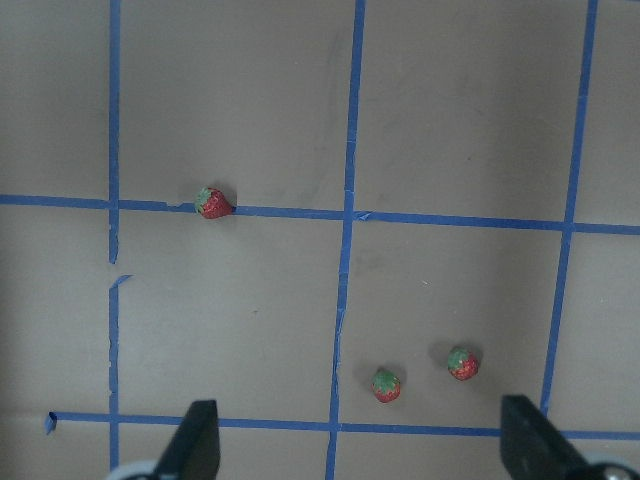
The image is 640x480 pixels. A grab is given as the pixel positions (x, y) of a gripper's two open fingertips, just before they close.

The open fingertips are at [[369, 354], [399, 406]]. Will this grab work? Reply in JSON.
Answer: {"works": true}

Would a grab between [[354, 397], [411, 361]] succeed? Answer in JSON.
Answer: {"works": true}

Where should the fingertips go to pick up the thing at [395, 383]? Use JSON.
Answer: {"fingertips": [[362, 388], [405, 373]]}

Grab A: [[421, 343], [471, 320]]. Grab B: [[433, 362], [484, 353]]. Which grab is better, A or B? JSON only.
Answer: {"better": "B", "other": "misses"}

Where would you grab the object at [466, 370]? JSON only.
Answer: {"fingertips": [[440, 374], [477, 345]]}

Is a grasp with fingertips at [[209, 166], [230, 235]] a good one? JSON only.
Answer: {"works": true}

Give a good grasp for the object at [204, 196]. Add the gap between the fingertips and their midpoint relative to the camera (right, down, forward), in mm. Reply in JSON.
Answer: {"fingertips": [[207, 177], [222, 227]], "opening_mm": 53, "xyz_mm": [-109, -40, 475]}

